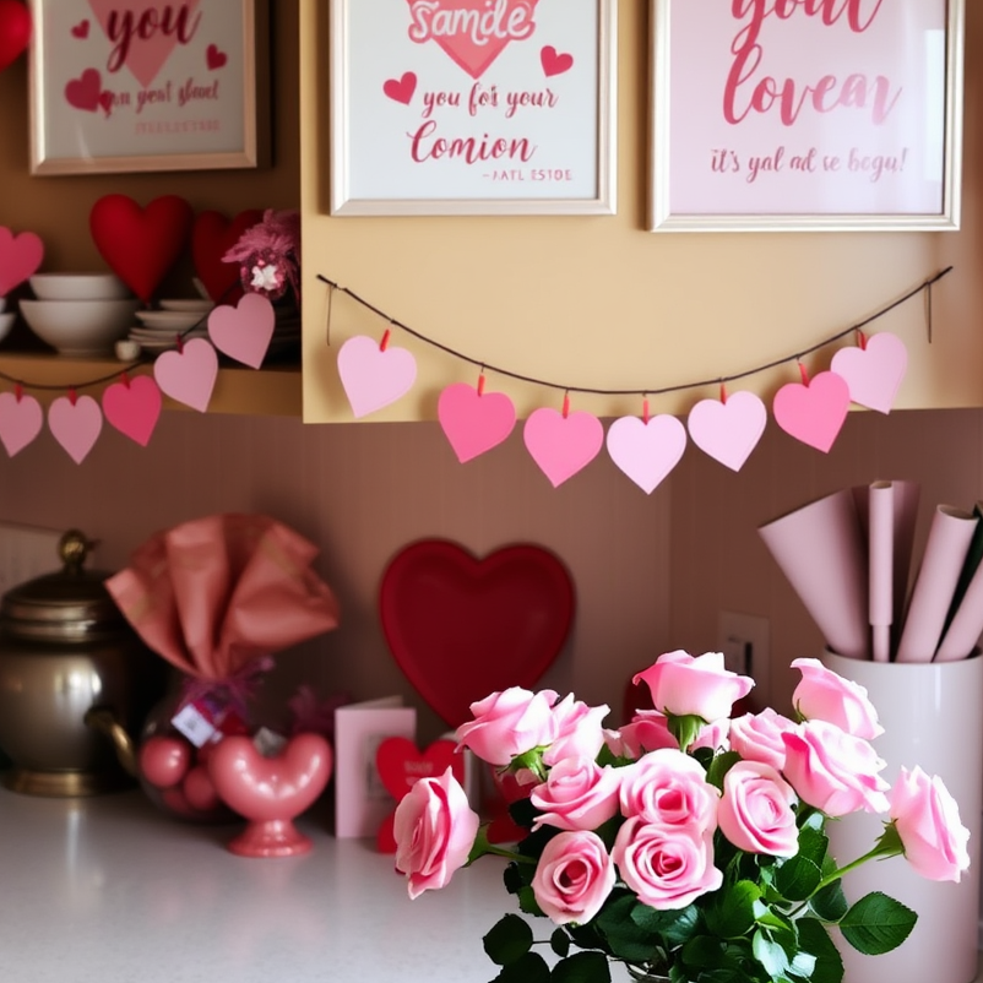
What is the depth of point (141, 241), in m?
1.763
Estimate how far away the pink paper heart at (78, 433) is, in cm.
172.5
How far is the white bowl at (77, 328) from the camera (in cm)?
178.8
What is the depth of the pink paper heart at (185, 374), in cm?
162.0
